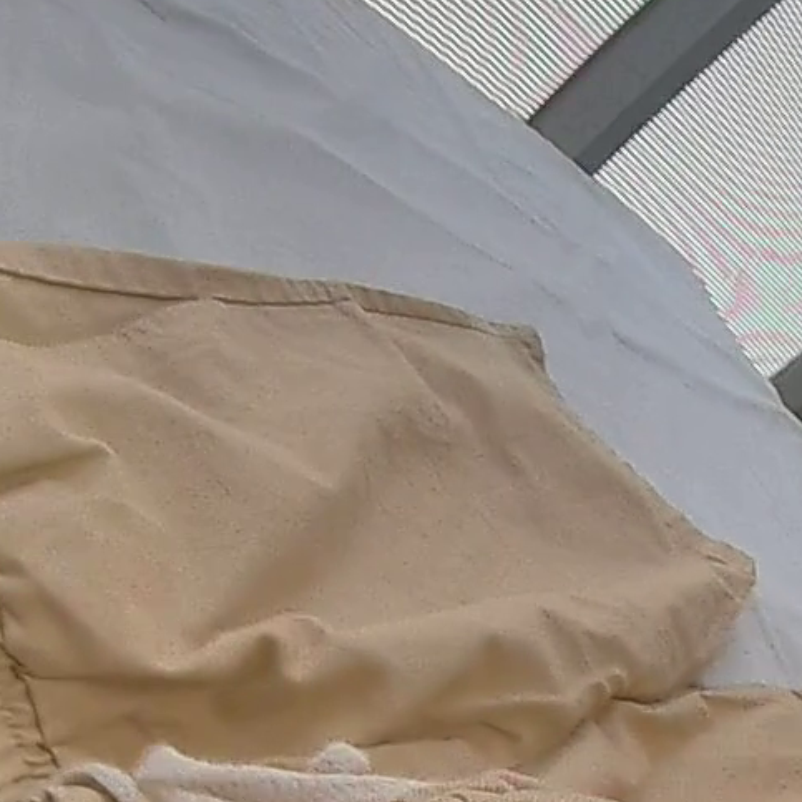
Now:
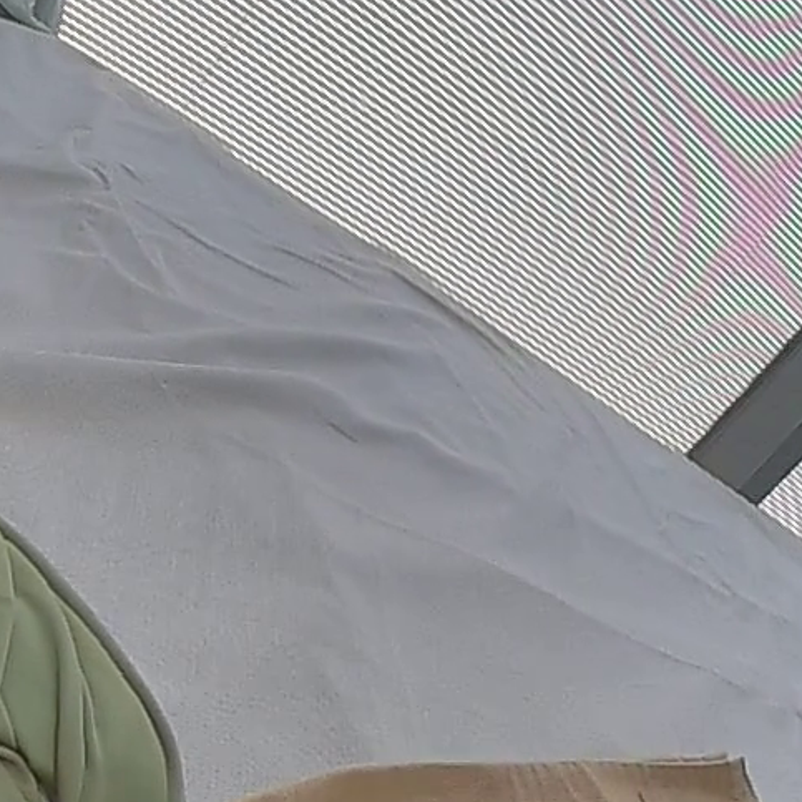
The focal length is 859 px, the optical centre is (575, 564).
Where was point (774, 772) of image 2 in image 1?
[580, 366]
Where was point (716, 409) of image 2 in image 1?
[551, 82]
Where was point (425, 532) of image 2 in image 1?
[236, 101]
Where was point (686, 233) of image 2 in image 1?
out of view
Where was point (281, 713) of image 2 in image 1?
[83, 196]
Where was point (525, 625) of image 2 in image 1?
[334, 192]
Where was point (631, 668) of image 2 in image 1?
[442, 252]
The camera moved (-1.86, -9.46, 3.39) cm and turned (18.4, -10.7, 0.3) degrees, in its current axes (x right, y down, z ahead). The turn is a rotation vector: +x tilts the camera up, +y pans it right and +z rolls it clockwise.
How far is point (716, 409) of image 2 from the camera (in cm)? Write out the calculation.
In image 1: (551, 82)
Lens distortion: too large to triangulate
Estimated depth: about 156.8 cm
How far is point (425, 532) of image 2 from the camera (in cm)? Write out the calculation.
In image 1: (236, 101)
Lens distortion: too large to triangulate
Estimated depth: about 52.4 cm
